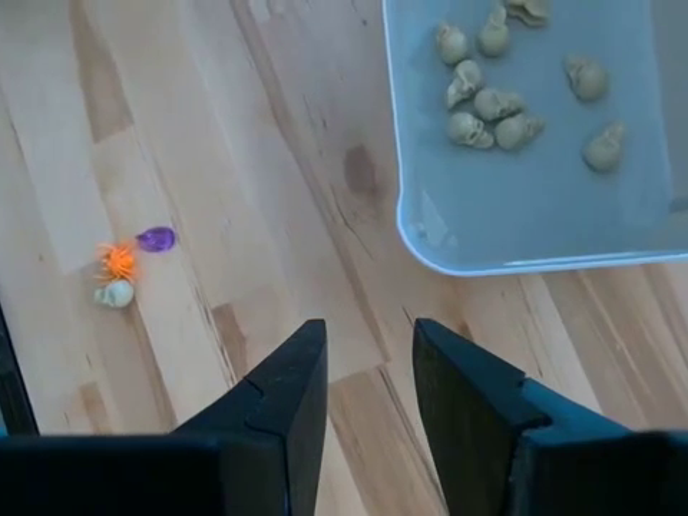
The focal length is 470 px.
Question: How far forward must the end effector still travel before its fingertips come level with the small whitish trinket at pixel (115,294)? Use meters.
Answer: 0.152 metres

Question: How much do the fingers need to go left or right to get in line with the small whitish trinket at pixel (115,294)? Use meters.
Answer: left: 0.139 metres

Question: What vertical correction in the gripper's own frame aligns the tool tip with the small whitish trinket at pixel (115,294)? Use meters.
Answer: down: 0.060 metres

